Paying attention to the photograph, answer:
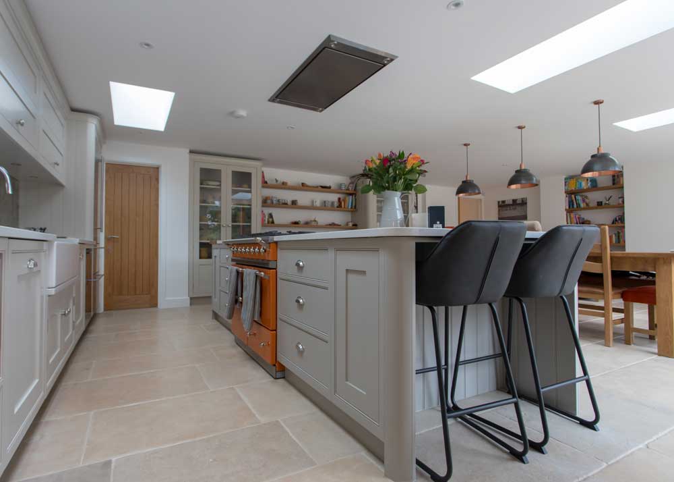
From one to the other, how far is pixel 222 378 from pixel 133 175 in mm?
3931

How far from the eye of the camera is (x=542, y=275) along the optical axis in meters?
1.45

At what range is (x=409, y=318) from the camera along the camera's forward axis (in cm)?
120

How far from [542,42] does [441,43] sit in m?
0.92

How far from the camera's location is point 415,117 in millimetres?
4078

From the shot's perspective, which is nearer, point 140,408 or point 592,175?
point 140,408

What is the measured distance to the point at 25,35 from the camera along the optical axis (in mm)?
2301

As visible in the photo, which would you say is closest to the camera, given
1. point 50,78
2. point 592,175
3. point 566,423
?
point 566,423

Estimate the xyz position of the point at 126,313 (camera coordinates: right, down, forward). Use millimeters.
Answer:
(-2700, 929, 4621)

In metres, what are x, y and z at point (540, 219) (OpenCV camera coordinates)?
(4.32, -0.45, 7.67)

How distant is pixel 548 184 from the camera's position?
7.42 m

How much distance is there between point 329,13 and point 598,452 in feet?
8.58

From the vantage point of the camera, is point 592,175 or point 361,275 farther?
point 592,175

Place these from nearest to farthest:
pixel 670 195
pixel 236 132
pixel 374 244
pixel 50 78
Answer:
pixel 374 244
pixel 50 78
pixel 236 132
pixel 670 195

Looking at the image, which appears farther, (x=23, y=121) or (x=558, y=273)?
(x=23, y=121)

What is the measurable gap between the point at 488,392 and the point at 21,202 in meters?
4.24

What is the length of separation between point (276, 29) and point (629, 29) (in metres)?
2.51

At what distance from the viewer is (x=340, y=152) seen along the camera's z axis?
18.2 ft

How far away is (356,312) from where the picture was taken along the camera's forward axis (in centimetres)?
143

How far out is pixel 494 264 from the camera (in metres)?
1.28

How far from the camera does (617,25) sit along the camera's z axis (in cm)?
261

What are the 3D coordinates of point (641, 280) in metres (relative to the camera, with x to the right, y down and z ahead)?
(3.07, 0.40, 3.63)

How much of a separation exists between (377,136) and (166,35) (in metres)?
2.86
